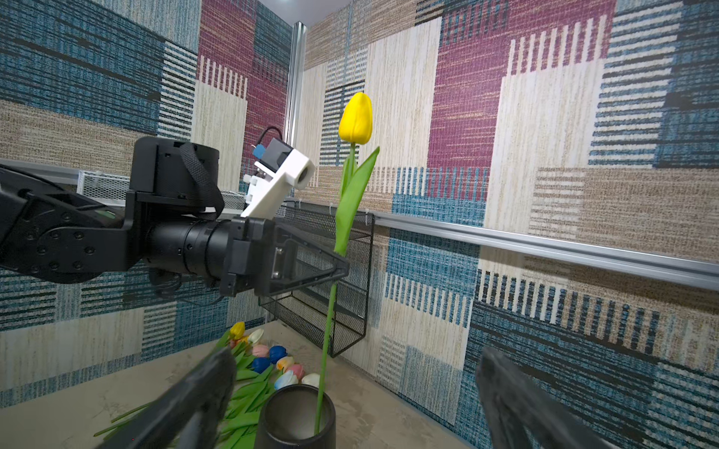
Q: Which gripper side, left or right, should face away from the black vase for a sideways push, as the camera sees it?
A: Right
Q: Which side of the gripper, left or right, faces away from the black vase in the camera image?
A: Right
